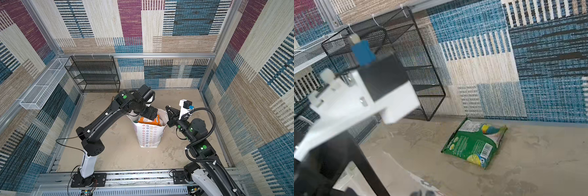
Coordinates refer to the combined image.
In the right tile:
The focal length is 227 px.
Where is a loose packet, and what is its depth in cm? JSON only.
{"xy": [475, 145], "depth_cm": 58.9}
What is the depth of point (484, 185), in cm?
51.4
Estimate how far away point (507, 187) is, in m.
0.49
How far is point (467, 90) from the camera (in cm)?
73.8
